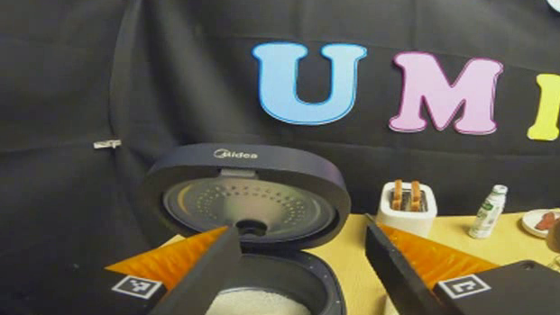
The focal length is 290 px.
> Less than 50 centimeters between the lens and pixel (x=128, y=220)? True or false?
False.
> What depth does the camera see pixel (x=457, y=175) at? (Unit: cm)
76.5 centimeters.
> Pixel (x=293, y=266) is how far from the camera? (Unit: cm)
41.1 centimeters.
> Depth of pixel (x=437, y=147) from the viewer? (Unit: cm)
76.3 centimeters.
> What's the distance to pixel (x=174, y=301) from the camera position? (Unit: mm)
78 millimeters.
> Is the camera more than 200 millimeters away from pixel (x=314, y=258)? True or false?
True.
